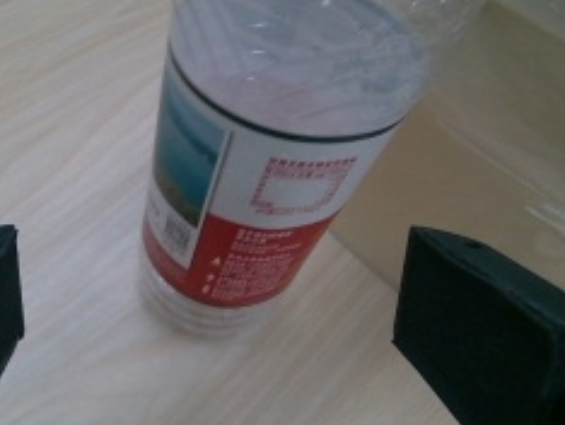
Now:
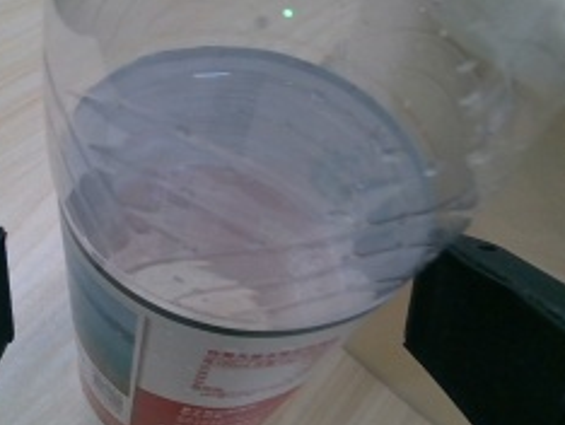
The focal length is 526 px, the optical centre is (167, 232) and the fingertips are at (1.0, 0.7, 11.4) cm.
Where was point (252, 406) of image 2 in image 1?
[289, 233]
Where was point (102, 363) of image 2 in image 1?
[179, 199]
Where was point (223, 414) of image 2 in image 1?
[267, 238]
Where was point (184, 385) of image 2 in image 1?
[245, 201]
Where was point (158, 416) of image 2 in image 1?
[216, 246]
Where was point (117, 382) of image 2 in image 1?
[189, 215]
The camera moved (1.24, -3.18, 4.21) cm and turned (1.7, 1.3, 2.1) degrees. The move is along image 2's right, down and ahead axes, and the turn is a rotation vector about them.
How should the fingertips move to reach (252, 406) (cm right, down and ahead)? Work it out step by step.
Match in image 1: (289, 233)
Lens distortion: small
Without the rotation = (289, 233) rotated by (-1.7, -1.3, -2.1) degrees = (277, 244)
Disparity in y = 244 - 406 = -162 px
Pixels from centre = 244 - 232 = 12 px
Depth = (focal length · move down - pixels from centre · move ahead) / disparity = (526 · (-3.18) - 12 · 4.21) / (-162) = (-1672.68 - 50.52) / (-162) = -1723.2 / (-162) = 10.6 cm
Right of the camera = (x - centre x) · depth / focal length = (252 - 167) · 10.6 / 526 = 1.7 cm
Down from the camera = (y - centre y) · depth / focal length = (406 - 232) · 10.6 / 526 = 3.5 cm
Offset = (right, down, depth) - fingertips = (1.7, 3.5, 10.6) - (1.0, 0.7, 11.4) = (0.7, 2.8, -0.8) cm
Between the fingers? no
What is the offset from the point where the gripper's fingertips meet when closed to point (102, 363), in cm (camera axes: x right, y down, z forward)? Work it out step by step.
Match in image 1: (179, 199)
Lens distortion: small
Without the rotation = (179, 199) rotated by (-1.7, -1.3, -2.1) degrees = (166, 214)
Disparity in y = 214 - 363 = -149 px
Pixels from centre = 214 - 232 = -18 px
Depth = (focal length · move down - pixels from centre · move ahead) / disparity = (526 · (-3.18) - (-18) · 4.21) / (-149) = (-1672.68 - (-75.78)) / (-149) = -1596.9 / (-149) = 10.7 cm
Right of the camera = (x - centre x) · depth / focal length = (102 - 167) · 10.7 / 526 = -1.3 cm
Down from the camera = (y - centre y) · depth / focal length = (363 - 232) · 10.7 / 526 = 2.7 cm
Offset = (right, down, depth) - fingertips = (-1.3, 2.7, 10.7) - (1.0, 0.7, 11.4) = (-2.3, 2.0, -0.7) cm
Between the fingers? maybe
